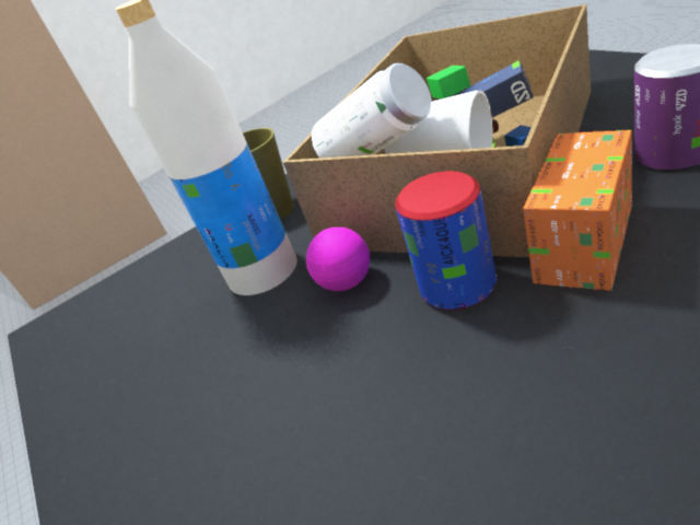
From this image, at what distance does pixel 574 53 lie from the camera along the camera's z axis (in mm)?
659

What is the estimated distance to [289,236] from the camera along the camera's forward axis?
2.344 ft

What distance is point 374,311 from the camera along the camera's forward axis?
0.549 m

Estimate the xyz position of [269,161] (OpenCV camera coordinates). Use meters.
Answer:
(-0.103, -0.129, 0.709)

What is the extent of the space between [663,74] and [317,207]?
0.368 meters

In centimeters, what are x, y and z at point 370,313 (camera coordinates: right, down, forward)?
(2.0, 5.0, 54.9)

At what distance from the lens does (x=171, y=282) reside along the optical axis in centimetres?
71.0

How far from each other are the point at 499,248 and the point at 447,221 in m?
0.123

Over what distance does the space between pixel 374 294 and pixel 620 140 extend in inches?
10.70

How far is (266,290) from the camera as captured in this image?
632 mm

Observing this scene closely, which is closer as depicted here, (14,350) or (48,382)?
(48,382)

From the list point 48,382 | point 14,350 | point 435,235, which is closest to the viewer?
point 435,235

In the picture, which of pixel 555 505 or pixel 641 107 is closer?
pixel 555 505

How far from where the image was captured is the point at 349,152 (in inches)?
23.02

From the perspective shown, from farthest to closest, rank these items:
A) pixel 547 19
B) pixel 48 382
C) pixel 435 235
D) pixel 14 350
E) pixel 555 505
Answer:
1. pixel 547 19
2. pixel 14 350
3. pixel 48 382
4. pixel 435 235
5. pixel 555 505

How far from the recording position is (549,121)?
54.8 centimetres

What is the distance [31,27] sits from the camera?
2130 mm

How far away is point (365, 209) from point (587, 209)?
23.2 centimetres

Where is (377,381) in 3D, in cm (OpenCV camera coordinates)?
(2.4, 10.2, 47.6)

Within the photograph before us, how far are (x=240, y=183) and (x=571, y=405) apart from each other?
1.206 ft

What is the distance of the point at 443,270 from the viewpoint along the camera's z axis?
48.6cm

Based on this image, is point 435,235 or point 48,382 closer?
point 435,235

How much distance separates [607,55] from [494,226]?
0.515 metres
